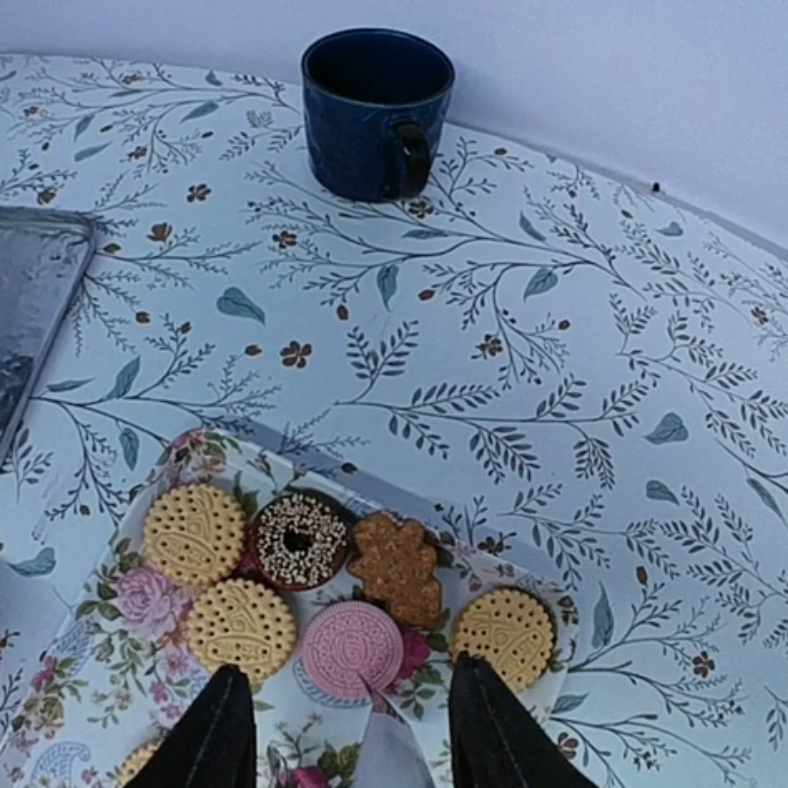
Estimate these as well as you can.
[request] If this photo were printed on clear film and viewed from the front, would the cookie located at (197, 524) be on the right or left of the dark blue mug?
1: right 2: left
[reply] 2
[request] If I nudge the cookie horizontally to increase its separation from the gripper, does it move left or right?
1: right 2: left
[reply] 2
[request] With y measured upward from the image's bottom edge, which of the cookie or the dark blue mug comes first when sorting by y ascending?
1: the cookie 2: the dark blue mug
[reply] 1
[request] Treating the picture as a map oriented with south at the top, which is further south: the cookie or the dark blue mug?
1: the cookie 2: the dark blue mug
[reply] 2
